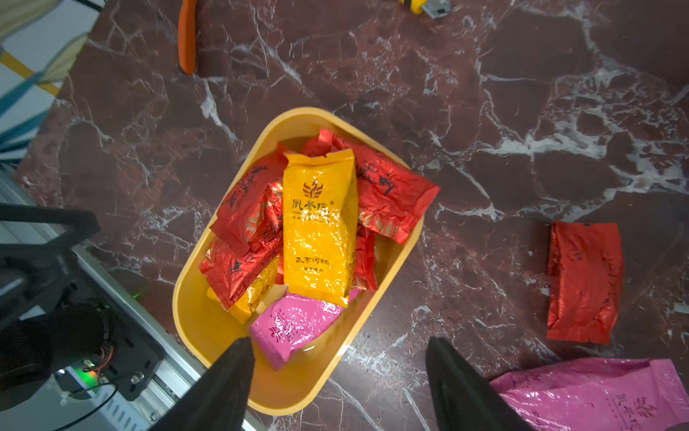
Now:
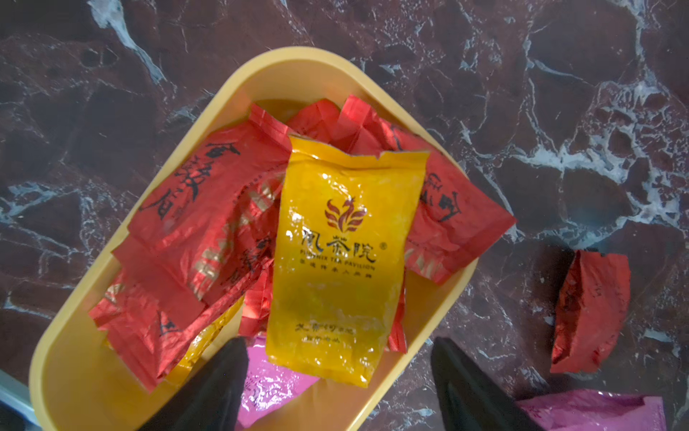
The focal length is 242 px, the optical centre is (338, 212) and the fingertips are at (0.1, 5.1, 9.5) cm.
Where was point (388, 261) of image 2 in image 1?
[335, 211]
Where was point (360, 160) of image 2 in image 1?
[317, 160]
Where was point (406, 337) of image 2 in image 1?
[377, 278]
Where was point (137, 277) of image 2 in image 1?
[219, 237]
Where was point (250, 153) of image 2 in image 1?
[273, 168]
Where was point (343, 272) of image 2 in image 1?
[314, 220]
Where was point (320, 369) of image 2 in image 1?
[317, 292]
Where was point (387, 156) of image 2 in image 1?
[330, 155]
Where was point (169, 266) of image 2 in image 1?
[233, 229]
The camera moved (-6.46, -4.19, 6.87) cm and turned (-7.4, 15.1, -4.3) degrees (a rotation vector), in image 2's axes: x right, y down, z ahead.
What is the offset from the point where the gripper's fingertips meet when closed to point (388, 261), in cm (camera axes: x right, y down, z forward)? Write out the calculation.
Match in image 1: (335, 211)
Lens distortion: small
Corrected for the turn = (335, 211) rotated by (7.4, -15.1, 4.3) degrees = (270, 176)
Parallax in x = 270 - 388 = -118 px
Pixels from centre = 270 - 338 = -68 px
Depth = (focal length × move right - pixels from centre × move ahead) / parallax = (242 × (-6.46) - (-68) × 6.87) / (-118) = (-1563.32 - (-467.16)) / (-118) = -1096.16 / (-118) = 9.3 cm
Right of the camera = (x - centre x) × depth / focal length = (388 - 338) × 9.3 / 242 = 1.9 cm
Down from the camera = (y - centre y) × depth / focal length = (261 - 212) × 9.3 / 242 = 1.9 cm
From the fingertips = (right, down, depth) - fingertips = (1.9, 1.9, 9.3) - (0.1, 5.1, 9.5) = (1.8, -3.2, -0.2) cm
Between the fingers? no
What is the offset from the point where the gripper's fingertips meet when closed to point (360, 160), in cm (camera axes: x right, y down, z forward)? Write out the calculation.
Match in image 1: (317, 160)
Lens distortion: small
Corrected for the turn = (317, 160) rotated by (7.4, -15.1, 4.3) degrees = (253, 118)
Parallax in x = 253 - 360 = -107 px
Pixels from centre = 253 - 338 = -85 px
Depth = (focal length × move right - pixels from centre × move ahead) / parallax = (242 × (-6.46) - (-85) × 6.87) / (-107) = (-1563.32 - (-583.95)) / (-107) = -979.37 / (-107) = 9.2 cm
Right of the camera ≈ 0.8 cm
Down from the camera ≈ -1.8 cm
From the fingertips = (right, down, depth) - fingertips = (0.8, -1.8, 9.2) - (0.1, 5.1, 9.5) = (0.7, -6.9, -0.3) cm
Between the fingers? no
